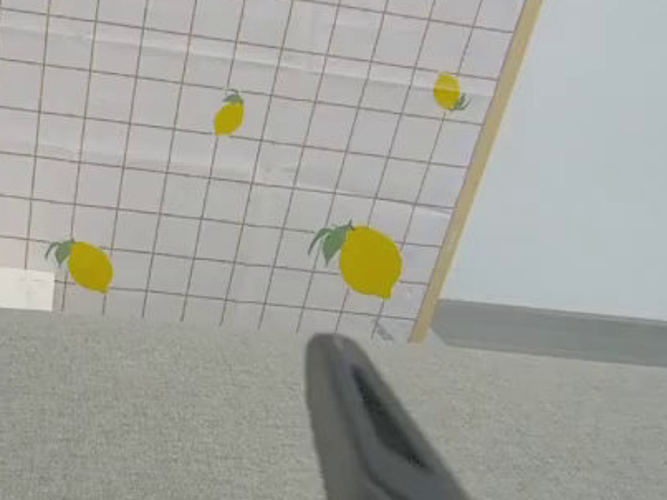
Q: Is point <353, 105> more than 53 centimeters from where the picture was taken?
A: Yep
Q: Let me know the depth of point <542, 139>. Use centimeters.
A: 113.5 centimeters
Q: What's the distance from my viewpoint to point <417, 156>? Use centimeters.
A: 90.9 centimeters
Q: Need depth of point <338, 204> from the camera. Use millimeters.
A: 908 millimeters
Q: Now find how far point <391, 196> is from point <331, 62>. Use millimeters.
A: 162 millimeters
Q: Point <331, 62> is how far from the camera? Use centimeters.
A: 84.0 centimeters
